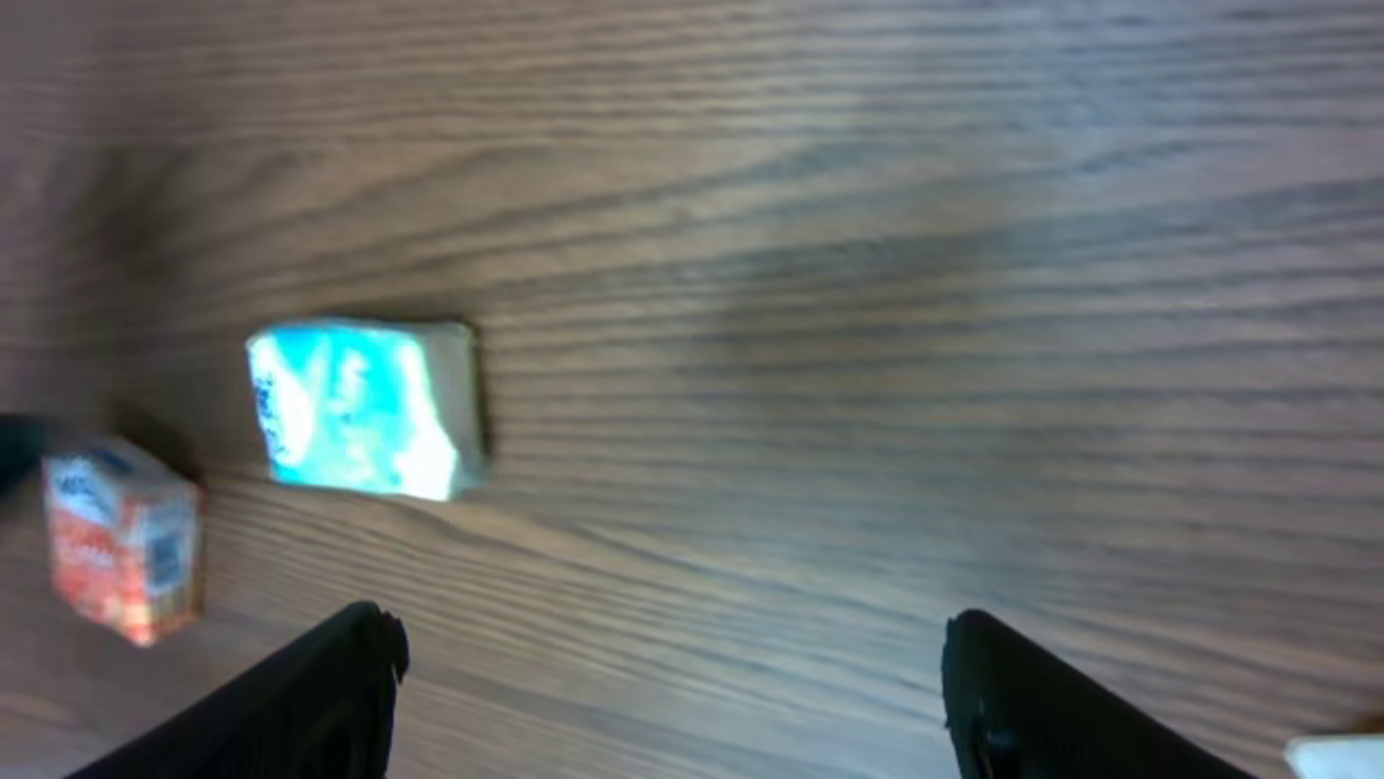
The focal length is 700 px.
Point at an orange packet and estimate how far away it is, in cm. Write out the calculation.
Pixel: (122, 505)
Opposite edges: (123, 440), (123, 632)
Size in the image = 632 - 440 = 192 px
True size ≈ 8.1 cm
Depth = focal length · true size / size in the image = 700 · 8.1 / 192 = 29.5 cm
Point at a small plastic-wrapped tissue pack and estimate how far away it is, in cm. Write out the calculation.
Pixel: (368, 403)
Opposite edges: (258, 410), (476, 410)
Size in the image = 476 - 258 = 218 px
True size ≈ 7.3 cm
Depth = focal length · true size / size in the image = 700 · 7.3 / 218 = 23.4 cm
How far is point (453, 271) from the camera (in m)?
0.225
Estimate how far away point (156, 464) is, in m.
0.291
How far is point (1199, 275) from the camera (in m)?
0.160
